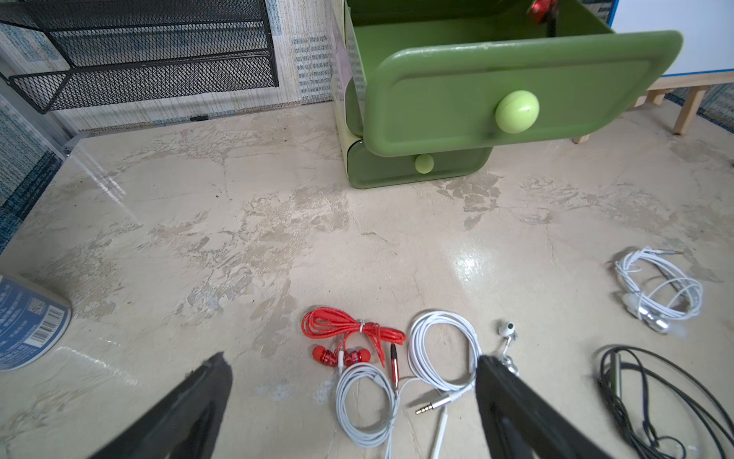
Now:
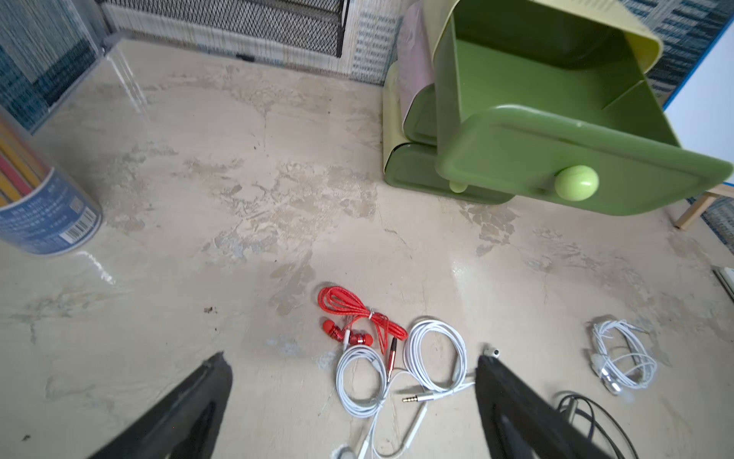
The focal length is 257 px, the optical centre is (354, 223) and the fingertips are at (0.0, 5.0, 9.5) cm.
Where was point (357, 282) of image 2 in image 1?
[343, 296]
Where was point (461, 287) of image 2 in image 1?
[457, 267]
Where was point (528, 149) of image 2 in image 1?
[450, 93]
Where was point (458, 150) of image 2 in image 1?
[379, 121]
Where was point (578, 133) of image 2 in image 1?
[491, 57]
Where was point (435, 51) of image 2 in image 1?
[345, 41]
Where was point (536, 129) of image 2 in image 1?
[448, 68]
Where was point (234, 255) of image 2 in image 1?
[209, 308]
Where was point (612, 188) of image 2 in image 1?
[563, 105]
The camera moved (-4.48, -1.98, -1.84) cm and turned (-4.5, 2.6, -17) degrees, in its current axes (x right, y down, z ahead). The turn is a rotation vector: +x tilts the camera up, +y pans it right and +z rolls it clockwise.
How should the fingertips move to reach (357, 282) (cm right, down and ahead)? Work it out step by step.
In image 1: (343, 296)
Lens distortion: small
Without the rotation = (343, 296) rotated by (4.5, -2.6, 17) degrees = (314, 267)
Parallax in x = 314 − 357 = -43 px
Pixels from centre = 314 − 354 = -40 px
Depth = (focal length × move right − pixels from centre × move ahead) / parallax = (257 × (-4.48) − (-40) × (-1.84)) / (-43) = (-1151.36 − 73.6) / (-43) = -1224.96 / (-43) = 28.5 cm
Right of the camera ≈ 0.3 cm
Down from the camera ≈ 6.1 cm
Offset = (right, down, depth) − fingertips = (0.3, 6.1, 28.5) − (0.0, 5.0, 9.5) = (0.3, 1.1, 19.0) cm
Between the fingers? no
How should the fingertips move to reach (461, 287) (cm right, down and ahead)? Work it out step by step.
In image 1: (457, 267)
Lens distortion: small
Without the rotation = (457, 267) rotated by (4.5, -2.6, 17) degrees = (429, 272)
Parallax in x = 429 − 461 = -32 px
Pixels from centre = 429 − 354 = 75 px
Depth = (focal length × move right − pixels from centre × move ahead) / parallax = (257 × (-4.48) − 75 × (-1.84)) / (-32) = (-1151.36 − (-138)) / (-32) = -1013.36 / (-32) = 31.7 cm
Right of the camera ≈ 13.2 cm
Down from the camera ≈ 7.4 cm
Offset = (right, down, depth) − fingertips = (13.2, 7.4, 31.7) − (0.0, 5.0, 9.5) = (13.2, 2.4, 22.2) cm
Between the fingers? no
